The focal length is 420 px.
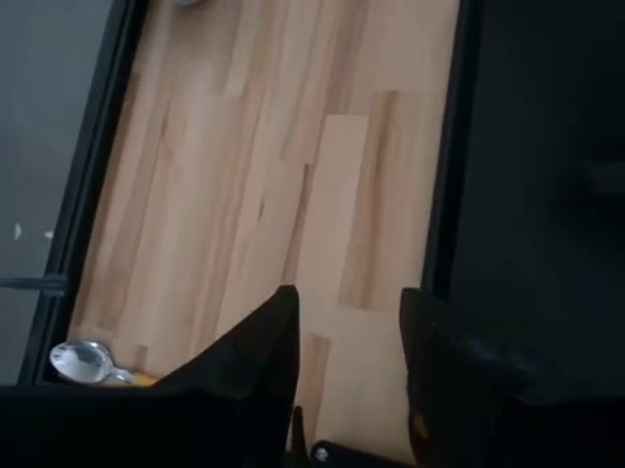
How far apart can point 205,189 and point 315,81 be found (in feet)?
0.508

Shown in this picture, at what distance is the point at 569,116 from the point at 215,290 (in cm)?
34.0

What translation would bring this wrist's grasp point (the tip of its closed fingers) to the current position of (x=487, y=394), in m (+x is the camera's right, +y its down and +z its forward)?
(0.015, 0.005, -0.045)

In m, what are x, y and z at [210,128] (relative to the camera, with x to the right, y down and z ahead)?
(-0.107, -0.112, 0.445)

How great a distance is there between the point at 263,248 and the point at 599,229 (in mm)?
274

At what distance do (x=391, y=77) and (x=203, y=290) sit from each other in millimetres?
269

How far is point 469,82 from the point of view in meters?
0.359

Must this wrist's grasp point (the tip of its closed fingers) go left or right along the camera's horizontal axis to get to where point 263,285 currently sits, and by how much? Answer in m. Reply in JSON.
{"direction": "left", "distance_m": 0.056}

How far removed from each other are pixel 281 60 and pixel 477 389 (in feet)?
1.392

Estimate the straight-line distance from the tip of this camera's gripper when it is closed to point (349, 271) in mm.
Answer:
252

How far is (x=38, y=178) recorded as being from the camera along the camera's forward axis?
1703 mm

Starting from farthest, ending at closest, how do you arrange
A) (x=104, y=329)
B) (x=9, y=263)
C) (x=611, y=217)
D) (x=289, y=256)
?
(x=9, y=263)
(x=104, y=329)
(x=289, y=256)
(x=611, y=217)

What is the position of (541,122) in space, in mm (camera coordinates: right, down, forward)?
(184, -90, 336)

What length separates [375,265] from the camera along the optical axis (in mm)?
355

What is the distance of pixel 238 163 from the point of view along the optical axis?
0.426 metres

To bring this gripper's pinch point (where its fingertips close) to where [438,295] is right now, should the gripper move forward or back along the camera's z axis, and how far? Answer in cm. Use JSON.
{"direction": "forward", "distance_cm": 22.3}

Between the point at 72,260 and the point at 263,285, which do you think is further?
the point at 72,260

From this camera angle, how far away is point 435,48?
1.250ft

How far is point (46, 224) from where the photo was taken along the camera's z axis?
1.643 metres

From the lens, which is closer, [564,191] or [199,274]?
[564,191]

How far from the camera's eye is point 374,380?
335 mm

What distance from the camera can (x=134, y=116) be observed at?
481 mm

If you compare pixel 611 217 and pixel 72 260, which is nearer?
pixel 611 217

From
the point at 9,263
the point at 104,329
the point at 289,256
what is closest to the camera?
the point at 289,256

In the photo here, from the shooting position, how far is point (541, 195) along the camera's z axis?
1.068ft

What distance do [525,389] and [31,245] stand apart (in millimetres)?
1950

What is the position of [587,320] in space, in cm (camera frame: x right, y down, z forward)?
(19.8, 6.2, 29.7)
